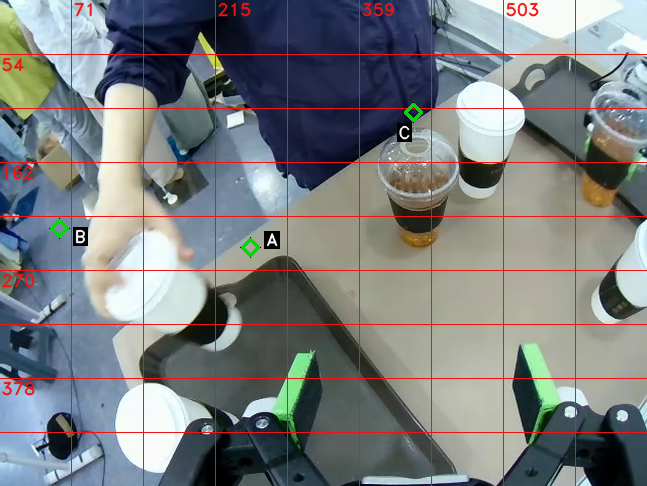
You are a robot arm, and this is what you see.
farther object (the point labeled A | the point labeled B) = point labeled B
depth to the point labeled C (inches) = 25.1
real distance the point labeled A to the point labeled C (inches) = 15.1
